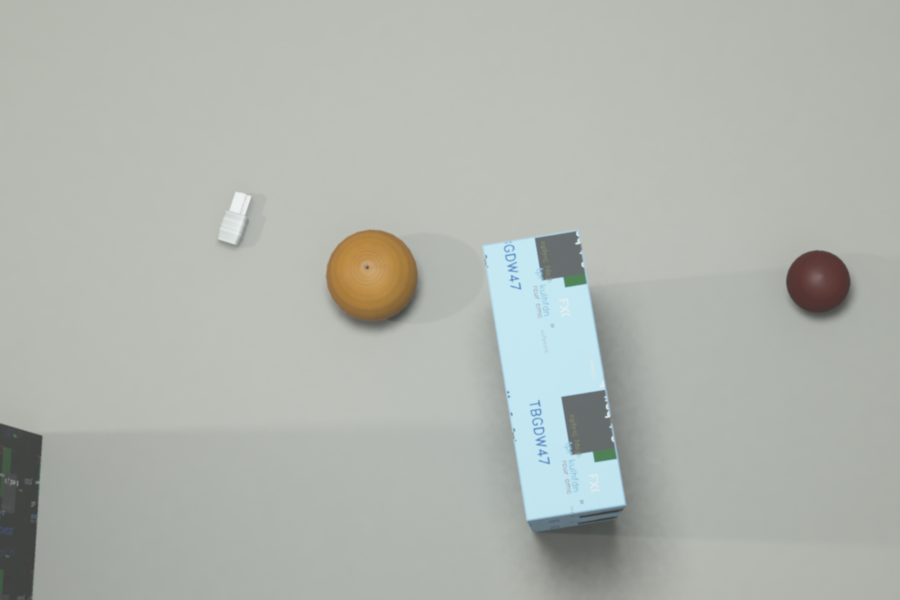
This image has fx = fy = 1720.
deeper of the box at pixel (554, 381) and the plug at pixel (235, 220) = the plug
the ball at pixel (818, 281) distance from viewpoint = 1.152 meters
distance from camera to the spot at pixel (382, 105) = 1.236 meters
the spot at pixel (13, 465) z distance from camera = 1.149 meters
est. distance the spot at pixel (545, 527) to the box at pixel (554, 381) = 0.171 meters
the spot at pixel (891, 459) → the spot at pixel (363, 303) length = 0.374 meters
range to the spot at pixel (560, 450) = 0.990 meters
